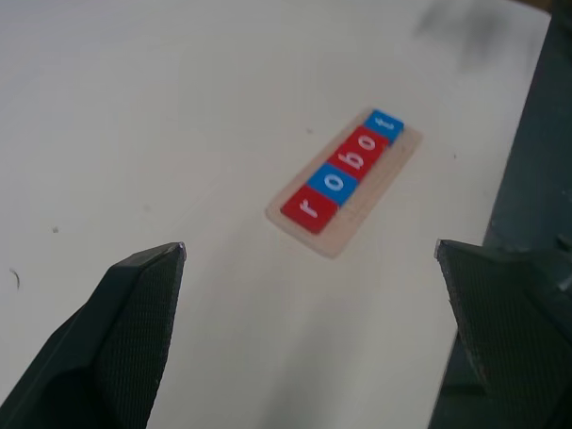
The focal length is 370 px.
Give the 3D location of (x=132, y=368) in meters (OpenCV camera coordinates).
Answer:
(-0.028, 0.028, 0.067)

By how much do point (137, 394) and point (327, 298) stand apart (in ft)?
0.56

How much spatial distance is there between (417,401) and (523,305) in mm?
160

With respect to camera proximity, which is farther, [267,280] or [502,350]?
[267,280]

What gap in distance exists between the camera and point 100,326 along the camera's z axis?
0.201ft

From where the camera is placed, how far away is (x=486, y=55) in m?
0.47

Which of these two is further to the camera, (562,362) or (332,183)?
(332,183)

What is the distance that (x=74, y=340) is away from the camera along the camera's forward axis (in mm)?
60

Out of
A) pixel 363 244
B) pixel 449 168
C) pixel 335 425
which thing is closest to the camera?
pixel 335 425

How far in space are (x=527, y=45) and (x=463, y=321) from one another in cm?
56.8

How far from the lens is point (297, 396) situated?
19.2cm

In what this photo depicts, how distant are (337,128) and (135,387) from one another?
0.30 metres

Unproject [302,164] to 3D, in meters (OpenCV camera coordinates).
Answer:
(0.014, -0.041, 0.303)

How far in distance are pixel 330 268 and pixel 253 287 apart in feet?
0.17

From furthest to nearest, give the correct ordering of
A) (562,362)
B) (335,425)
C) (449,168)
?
1. (449,168)
2. (335,425)
3. (562,362)

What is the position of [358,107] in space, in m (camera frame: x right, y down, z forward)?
(0.071, -0.105, 0.366)

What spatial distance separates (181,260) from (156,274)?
2.2cm

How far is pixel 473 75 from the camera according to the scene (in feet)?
1.43

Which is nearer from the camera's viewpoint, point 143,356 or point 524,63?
point 143,356

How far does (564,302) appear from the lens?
65 millimetres

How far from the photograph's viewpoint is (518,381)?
0.07m

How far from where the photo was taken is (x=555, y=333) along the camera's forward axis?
0.06 meters

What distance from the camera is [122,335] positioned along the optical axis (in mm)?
64
